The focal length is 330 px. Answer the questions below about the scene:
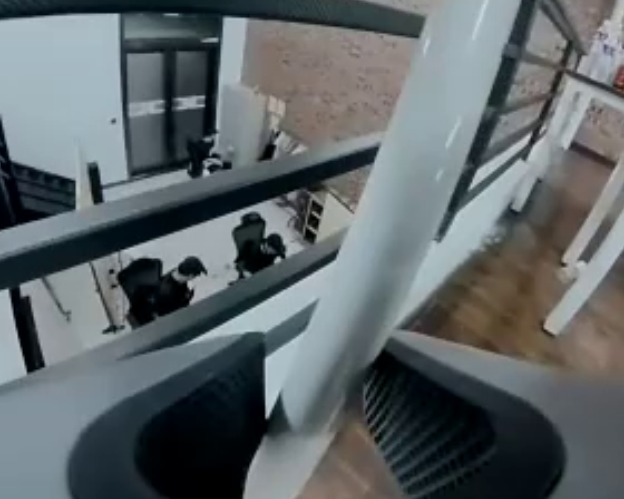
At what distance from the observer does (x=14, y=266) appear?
0.191 metres

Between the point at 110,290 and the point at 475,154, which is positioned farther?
the point at 110,290

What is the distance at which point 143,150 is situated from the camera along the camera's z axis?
19.015 feet

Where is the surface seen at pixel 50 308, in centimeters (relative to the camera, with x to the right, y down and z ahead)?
(-267.7, 72.9, 301.8)

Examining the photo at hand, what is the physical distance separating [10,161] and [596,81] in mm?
5228

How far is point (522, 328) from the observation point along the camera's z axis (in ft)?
3.346

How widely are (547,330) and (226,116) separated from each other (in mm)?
6491

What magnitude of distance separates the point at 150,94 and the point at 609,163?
669.6 cm

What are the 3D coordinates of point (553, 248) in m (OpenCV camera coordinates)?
(1.134, 0.039, 1.414)

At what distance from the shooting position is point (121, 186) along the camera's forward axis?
572.8cm

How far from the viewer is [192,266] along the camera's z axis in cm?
267.4

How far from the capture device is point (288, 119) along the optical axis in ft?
18.568

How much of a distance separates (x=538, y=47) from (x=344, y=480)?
3931 millimetres

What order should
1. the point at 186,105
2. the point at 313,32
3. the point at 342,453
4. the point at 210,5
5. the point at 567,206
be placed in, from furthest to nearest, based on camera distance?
the point at 186,105
the point at 313,32
the point at 567,206
the point at 342,453
the point at 210,5

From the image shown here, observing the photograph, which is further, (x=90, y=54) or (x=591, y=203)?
(x=90, y=54)

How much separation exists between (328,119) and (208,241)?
270.8 cm

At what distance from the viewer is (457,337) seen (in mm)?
966

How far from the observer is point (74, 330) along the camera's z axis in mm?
3535

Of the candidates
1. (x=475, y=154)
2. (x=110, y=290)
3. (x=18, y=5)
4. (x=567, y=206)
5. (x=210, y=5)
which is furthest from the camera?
(x=110, y=290)

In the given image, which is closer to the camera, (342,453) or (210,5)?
(210,5)

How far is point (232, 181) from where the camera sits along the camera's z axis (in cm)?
30.3

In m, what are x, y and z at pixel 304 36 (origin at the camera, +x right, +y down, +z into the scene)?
(-0.114, -3.383, 4.663)

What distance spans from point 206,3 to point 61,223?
19.0 centimetres
